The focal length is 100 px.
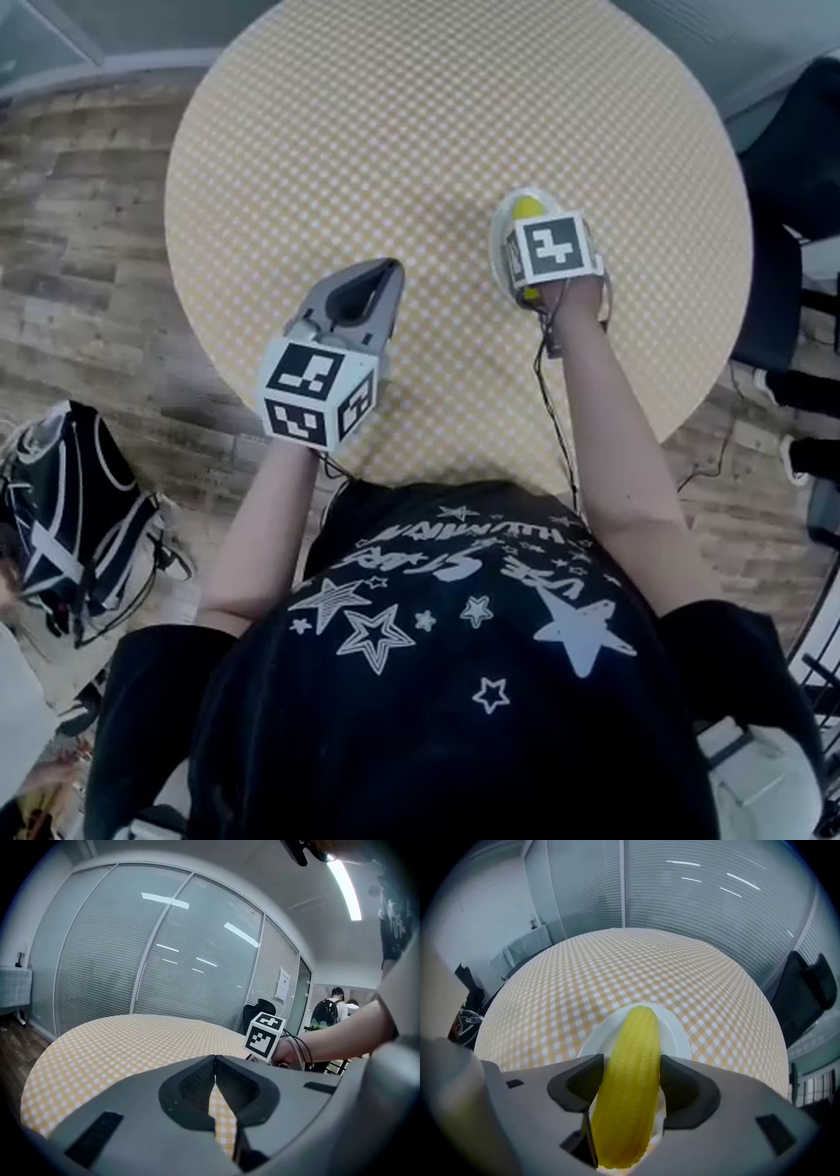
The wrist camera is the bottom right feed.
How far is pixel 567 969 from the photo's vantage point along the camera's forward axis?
225 millimetres

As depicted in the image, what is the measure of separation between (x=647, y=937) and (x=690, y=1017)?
0.376 meters

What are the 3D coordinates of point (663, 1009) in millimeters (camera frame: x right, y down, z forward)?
(47, 2, 140)

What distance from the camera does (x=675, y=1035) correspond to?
4.72 inches

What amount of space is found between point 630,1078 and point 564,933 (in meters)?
1.789

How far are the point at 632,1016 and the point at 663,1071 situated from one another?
0.062 metres

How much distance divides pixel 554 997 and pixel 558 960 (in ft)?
0.597

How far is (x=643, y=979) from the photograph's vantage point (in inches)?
7.61

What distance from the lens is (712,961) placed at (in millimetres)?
267

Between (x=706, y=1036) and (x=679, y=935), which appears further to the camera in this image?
(x=679, y=935)

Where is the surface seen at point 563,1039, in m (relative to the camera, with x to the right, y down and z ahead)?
(-0.096, 0.046, 0.122)

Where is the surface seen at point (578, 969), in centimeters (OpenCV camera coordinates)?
(-13.3, -9.7, 22.3)

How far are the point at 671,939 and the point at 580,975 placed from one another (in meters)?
0.398

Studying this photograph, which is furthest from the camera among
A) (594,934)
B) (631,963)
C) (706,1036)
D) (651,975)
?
(594,934)

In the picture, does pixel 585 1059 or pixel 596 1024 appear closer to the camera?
pixel 585 1059

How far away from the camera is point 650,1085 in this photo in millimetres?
70

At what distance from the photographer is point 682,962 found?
24.2 cm

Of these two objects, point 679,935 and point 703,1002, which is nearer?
point 703,1002

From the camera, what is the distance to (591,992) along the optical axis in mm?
174

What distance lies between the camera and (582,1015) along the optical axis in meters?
0.146

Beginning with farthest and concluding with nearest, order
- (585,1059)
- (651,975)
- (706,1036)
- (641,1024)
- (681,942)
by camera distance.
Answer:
(681,942), (651,975), (706,1036), (641,1024), (585,1059)

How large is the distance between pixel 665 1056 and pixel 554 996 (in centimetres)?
21.6

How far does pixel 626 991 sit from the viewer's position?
0.573 ft
